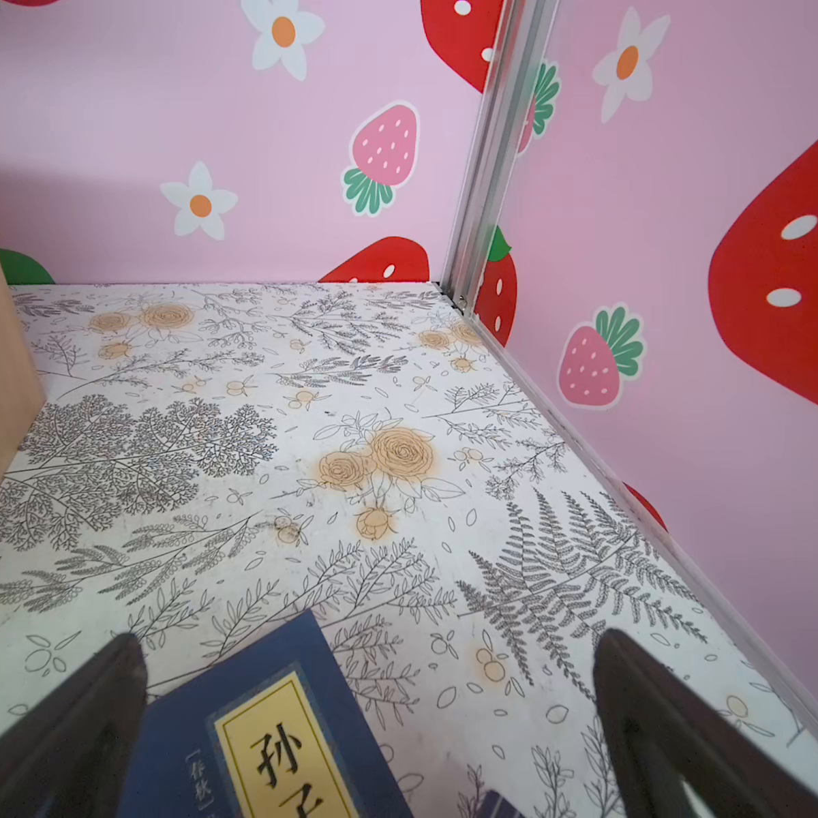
A vertical line starts at the photo's centre and slides sideways. To cross the navy book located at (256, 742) before reaching a side edge, which way should it slide, left or right?
Answer:
Left.
To tow the navy book toward the nearer side edge of the picture, do you pull it left?
Answer:
Yes.
